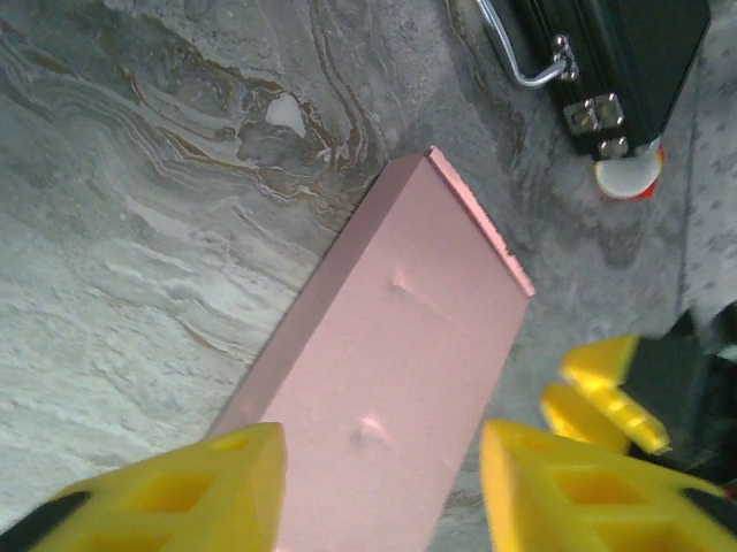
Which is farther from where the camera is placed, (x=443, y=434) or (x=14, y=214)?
(x=443, y=434)

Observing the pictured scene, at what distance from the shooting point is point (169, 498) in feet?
0.237

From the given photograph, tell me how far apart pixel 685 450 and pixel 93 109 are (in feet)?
0.952

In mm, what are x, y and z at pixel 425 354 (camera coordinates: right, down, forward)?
(27, 40, 235)

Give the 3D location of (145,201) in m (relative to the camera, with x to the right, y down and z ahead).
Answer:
(-0.091, -0.030, 0.179)

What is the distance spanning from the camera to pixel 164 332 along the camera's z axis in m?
0.185

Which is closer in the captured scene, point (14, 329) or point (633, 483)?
point (633, 483)

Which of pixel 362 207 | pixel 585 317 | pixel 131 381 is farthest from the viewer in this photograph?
pixel 585 317

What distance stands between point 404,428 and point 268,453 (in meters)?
0.155

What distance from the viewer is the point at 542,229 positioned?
1.209 ft

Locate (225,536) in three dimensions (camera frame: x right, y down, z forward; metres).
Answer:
(-0.021, 0.036, 0.062)

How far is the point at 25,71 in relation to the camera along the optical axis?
6.05 inches

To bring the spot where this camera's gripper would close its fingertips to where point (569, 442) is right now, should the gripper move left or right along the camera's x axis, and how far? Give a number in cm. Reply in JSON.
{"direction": "right", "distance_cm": 3.3}

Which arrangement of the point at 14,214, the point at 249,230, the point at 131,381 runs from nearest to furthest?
the point at 14,214 → the point at 131,381 → the point at 249,230

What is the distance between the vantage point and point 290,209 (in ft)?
0.724

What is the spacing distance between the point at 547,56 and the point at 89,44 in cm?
30.1

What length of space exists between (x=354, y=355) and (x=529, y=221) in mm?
213

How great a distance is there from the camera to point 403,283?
0.223 m

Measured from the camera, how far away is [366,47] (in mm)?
248

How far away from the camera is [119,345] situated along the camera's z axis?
0.174 m

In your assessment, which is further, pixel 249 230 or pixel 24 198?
pixel 249 230

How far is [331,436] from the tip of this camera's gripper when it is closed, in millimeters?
114

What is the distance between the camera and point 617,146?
36.0 centimetres

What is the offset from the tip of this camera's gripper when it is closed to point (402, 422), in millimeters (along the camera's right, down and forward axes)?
(13, 38, 133)

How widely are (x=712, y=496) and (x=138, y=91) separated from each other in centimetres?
20.7

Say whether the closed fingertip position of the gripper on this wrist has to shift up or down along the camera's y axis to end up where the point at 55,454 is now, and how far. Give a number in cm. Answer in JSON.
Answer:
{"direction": "down", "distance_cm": 3.0}

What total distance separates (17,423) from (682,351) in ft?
0.956
